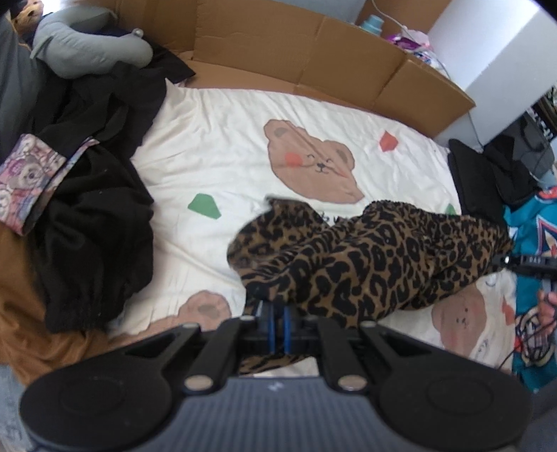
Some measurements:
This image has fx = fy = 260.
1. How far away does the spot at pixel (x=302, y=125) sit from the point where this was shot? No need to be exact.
roughly 57 cm
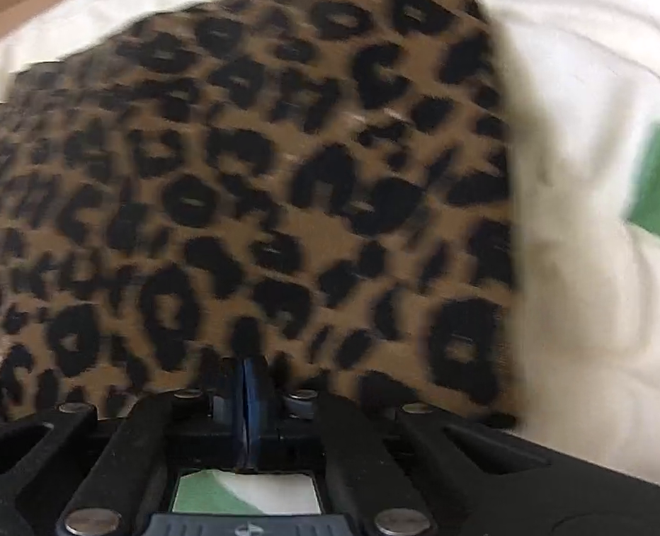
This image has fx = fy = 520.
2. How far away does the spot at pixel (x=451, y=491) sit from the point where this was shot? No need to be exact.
roughly 7 cm
